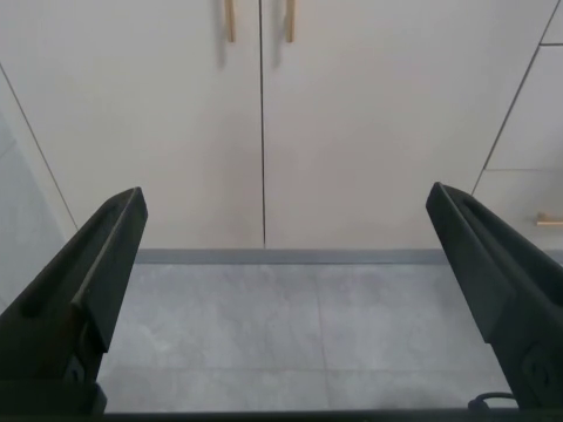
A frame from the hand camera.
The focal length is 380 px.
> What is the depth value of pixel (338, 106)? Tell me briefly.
I'd estimate 64.4 cm.
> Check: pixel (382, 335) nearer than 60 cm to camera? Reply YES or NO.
NO
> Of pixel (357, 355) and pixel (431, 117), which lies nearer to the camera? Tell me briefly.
It looks like pixel (431, 117) is nearer.
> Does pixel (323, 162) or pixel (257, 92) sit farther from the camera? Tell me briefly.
Pixel (323, 162) is deeper.
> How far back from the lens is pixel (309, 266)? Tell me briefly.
Somewhere near 99.3 cm.
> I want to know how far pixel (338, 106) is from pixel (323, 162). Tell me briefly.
I get 11.5 cm.
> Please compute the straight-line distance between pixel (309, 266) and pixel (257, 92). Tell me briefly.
It's about 51.4 cm.
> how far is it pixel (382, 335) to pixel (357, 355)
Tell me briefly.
8.0 cm or so.
